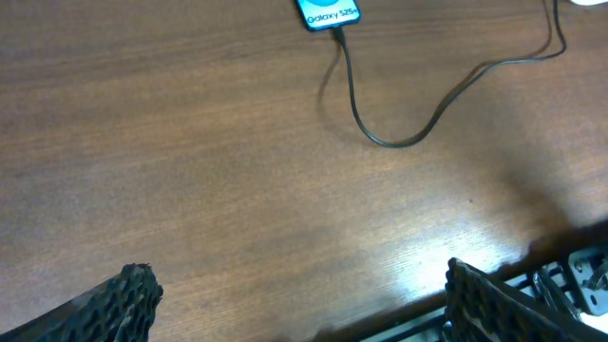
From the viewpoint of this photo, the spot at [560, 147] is 417mm away.
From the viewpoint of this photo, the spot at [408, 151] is 368mm away.
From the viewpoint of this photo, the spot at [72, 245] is 275mm away.
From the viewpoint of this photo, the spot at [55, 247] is 272mm away.
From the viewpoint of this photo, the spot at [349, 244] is 326mm away.
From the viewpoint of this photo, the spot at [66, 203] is 282mm away.
